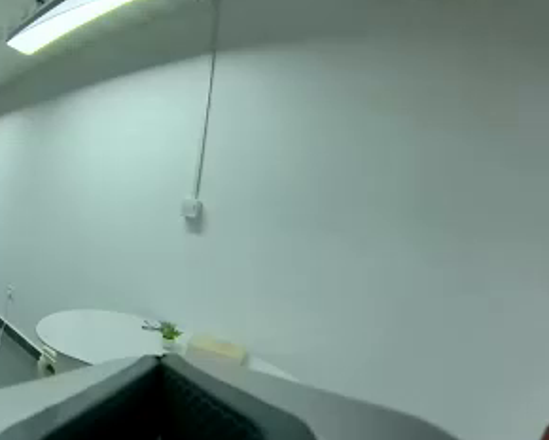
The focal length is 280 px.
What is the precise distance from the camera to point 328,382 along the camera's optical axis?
1120 mm

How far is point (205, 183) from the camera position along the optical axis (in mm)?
1279

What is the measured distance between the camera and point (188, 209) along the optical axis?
1265mm

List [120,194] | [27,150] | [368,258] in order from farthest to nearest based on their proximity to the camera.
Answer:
[27,150] → [120,194] → [368,258]

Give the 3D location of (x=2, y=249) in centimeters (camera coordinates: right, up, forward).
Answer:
(-209.9, -27.1, 157.0)

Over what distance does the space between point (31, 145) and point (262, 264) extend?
1920 mm

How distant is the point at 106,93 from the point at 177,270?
1.170 metres

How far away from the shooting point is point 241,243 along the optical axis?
123.0 centimetres

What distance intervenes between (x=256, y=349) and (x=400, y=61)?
131.5 centimetres

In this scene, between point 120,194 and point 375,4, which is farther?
point 120,194

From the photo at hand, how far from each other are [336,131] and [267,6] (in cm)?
73.8

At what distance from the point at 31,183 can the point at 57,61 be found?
1007 millimetres

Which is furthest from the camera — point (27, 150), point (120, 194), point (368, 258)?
point (27, 150)

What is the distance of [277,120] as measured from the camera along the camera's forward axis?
4.039 ft

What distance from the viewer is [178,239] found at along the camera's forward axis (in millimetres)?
1285

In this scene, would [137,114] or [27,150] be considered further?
[27,150]

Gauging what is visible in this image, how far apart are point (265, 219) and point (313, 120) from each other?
0.450m

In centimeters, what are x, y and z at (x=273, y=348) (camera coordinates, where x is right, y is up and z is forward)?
(1.8, -52.2, 117.0)

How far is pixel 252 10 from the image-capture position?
50.53 inches

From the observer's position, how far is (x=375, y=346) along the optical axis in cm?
110.3

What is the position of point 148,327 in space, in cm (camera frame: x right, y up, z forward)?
(-51.0, -47.3, 110.6)

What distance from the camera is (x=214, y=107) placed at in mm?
1291

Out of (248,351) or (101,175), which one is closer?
(248,351)
